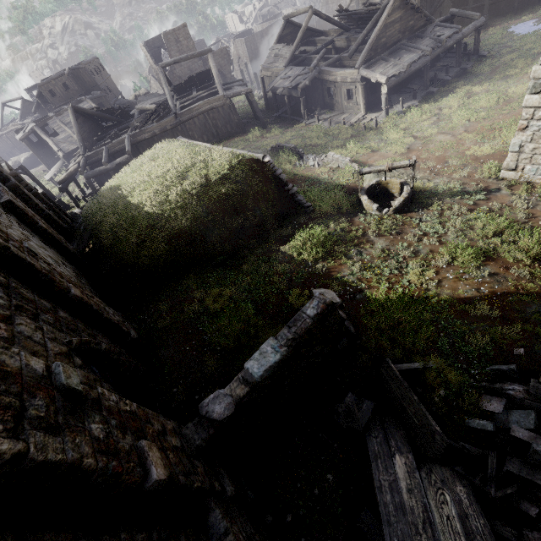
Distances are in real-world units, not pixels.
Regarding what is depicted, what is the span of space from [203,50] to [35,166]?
39.8 meters

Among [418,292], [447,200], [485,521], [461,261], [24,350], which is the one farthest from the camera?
[447,200]

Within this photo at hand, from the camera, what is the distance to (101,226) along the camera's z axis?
11258mm

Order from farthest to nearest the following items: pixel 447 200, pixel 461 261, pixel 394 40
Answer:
pixel 394 40 > pixel 447 200 > pixel 461 261

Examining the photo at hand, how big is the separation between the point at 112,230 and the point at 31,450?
33.9 feet

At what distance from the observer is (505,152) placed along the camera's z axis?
1291 centimetres

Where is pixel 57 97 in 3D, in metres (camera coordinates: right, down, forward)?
(-32.13, -26.02, 40.72)

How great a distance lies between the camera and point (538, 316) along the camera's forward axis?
6.46m

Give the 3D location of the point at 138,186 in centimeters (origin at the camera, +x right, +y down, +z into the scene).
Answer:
(-576, -366, 1178)

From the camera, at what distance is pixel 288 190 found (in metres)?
11.8

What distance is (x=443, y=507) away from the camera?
4.05 metres

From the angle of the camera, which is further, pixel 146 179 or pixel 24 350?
pixel 146 179

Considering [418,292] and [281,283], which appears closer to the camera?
[418,292]

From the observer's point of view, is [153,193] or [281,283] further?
[153,193]

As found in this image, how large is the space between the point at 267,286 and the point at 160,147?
435 inches

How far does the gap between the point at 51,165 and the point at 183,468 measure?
49.7 meters

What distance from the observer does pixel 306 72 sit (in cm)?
2364

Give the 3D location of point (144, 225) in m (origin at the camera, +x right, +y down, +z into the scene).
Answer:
(-4.69, -1.69, 10.10)

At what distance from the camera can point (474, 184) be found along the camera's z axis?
11.6 m

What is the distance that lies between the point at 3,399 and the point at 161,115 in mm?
27608

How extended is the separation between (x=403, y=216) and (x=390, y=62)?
1657cm

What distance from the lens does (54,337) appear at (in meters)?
4.30

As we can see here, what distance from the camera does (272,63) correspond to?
2819 cm
